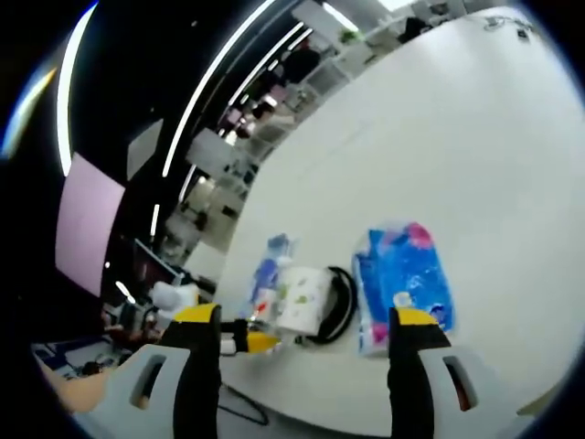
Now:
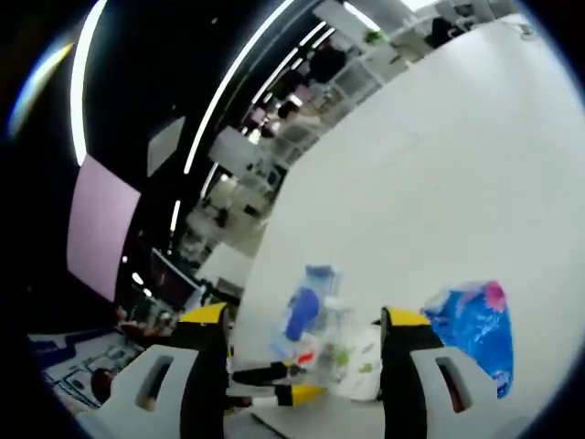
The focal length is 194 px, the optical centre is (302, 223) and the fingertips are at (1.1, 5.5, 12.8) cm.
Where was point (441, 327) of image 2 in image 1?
[368, 269]
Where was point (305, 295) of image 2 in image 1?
[266, 264]
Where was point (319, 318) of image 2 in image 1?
[273, 276]
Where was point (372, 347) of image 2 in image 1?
[305, 281]
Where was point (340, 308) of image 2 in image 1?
[289, 264]
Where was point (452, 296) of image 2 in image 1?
[373, 235]
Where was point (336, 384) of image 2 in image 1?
[279, 316]
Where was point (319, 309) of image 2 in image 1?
[275, 270]
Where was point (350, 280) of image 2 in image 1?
[303, 245]
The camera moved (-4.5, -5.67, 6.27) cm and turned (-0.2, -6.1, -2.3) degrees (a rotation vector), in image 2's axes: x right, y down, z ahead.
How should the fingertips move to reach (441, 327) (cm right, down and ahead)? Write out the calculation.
In image 1: (368, 269)
Lens distortion: too large to triangulate
Depth ≈ 13.7 cm
Right of the camera ≈ 14.0 cm
Down from the camera ≈ 10.6 cm
From the fingertips = (right, down, depth) - fingertips = (14.0, 10.6, 13.7) - (1.1, 5.5, 12.8) = (12.9, 5.1, 0.9) cm
Between the fingers? no
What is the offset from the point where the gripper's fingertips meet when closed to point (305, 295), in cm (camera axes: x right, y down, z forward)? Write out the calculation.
In image 1: (266, 264)
Lens distortion: too large to triangulate
Depth ≈ 37.4 cm
Right of the camera ≈ 0.7 cm
Down from the camera ≈ 14.7 cm
From the fingertips = (right, down, depth) - fingertips = (0.7, 14.7, 37.4) - (1.1, 5.5, 12.8) = (-0.4, 9.2, 24.6) cm
Between the fingers? no
